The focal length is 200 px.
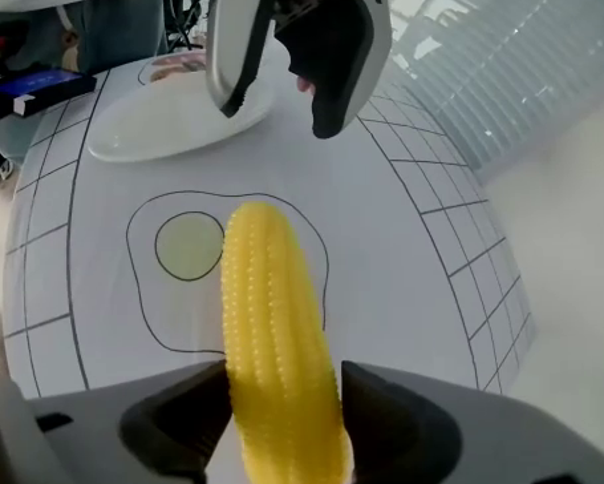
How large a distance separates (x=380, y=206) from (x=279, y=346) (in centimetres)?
15.4

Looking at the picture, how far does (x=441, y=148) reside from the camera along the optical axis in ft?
0.920

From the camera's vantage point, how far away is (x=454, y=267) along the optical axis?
18.3cm

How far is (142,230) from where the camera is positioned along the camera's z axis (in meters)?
0.113

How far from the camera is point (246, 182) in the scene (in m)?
0.150

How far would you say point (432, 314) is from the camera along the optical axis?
0.500 feet

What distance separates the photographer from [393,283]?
152 mm

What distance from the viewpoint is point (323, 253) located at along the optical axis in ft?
0.473

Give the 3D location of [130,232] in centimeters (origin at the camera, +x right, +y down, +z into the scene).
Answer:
(-11.6, -1.0, 11.0)

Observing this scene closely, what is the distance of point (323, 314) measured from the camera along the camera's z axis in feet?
0.414

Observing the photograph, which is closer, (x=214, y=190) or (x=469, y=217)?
(x=214, y=190)

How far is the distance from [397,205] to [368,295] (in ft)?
0.327

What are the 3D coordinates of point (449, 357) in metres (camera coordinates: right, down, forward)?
(0.135, 0.098, 0.141)

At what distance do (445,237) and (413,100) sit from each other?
309 mm

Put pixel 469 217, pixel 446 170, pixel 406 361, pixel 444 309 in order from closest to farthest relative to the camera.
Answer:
pixel 406 361 → pixel 444 309 → pixel 469 217 → pixel 446 170

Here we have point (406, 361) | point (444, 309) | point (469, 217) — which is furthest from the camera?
point (469, 217)

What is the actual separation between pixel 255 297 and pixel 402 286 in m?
0.126

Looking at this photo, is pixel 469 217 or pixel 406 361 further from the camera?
pixel 469 217

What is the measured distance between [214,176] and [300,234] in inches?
3.18

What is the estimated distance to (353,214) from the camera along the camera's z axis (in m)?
0.167

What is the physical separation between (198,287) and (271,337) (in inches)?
2.52

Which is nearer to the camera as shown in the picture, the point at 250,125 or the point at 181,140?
the point at 181,140

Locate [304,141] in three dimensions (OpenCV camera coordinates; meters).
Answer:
(0.003, -0.097, 0.187)
